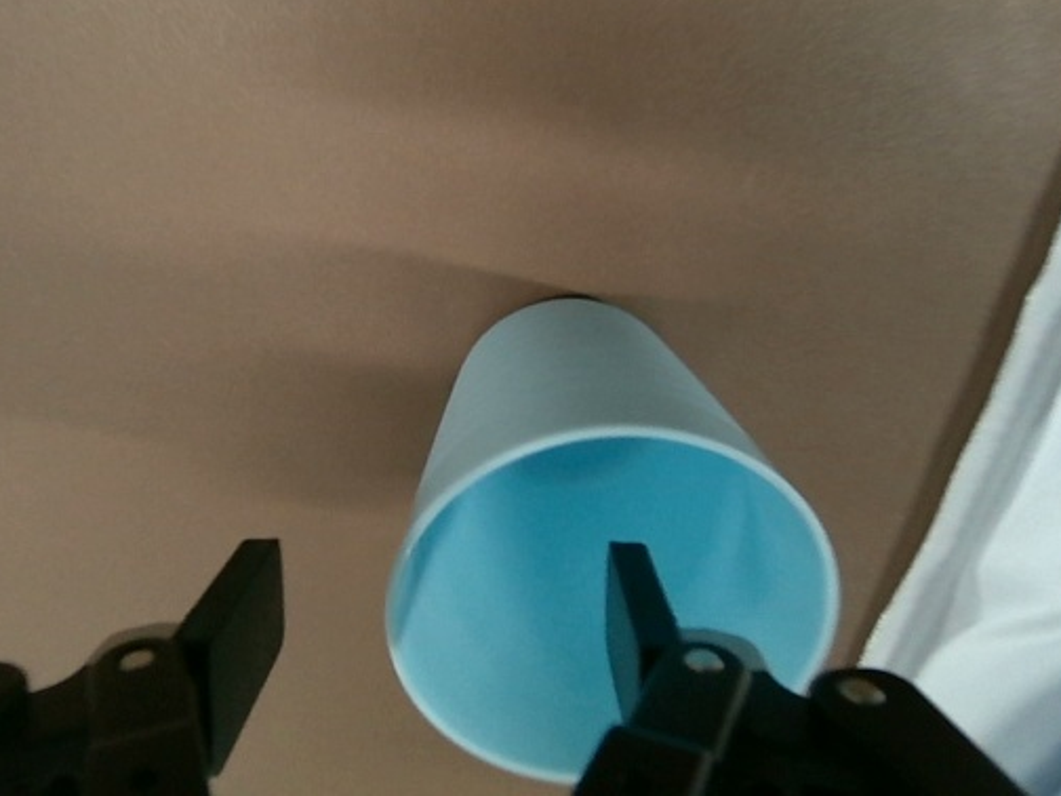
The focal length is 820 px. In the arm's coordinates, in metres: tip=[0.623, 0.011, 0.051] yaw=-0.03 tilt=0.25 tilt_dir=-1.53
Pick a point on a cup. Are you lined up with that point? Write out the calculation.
Cup: at (489, 611)
Going straight down, the gripper lands at: (441, 608)
Gap right in the picture ≈ 0.010 m
Gap up in the picture ≈ -0.008 m
Picture right, in the arm's axes = (cos(yaw), sin(yaw)) = (cos(-0.03), sin(-0.03)) = (1.000, -0.030)
Picture up, in the arm's axes = (-sin(yaw), cos(yaw)) = (0.030, 1.000)
Move = gap right × picture right + gap up × picture up = 0.010 × (1.000, -0.030) + (-0.008) × (0.030, 1.000) = (0.010, -0.008) m
New position = tip + move = (0.623, 0.011) + (0.010, -0.008) = (0.633, 0.003) m
Length of the move = √(0.010² + (-0.008)²) = 0.013 m
Lined up (within 0.02 m)? 0.013 < 0.02, so yes
